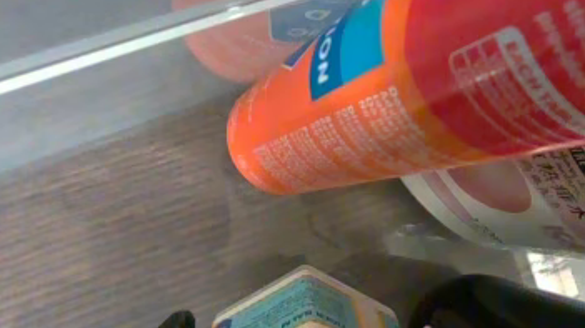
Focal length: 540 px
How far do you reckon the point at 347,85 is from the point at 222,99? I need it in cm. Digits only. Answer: 6
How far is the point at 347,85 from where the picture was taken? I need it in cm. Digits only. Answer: 8
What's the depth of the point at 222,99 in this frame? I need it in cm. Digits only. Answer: 13
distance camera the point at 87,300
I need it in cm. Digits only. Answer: 12
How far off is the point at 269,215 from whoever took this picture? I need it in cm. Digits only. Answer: 14
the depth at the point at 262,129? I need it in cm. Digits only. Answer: 11
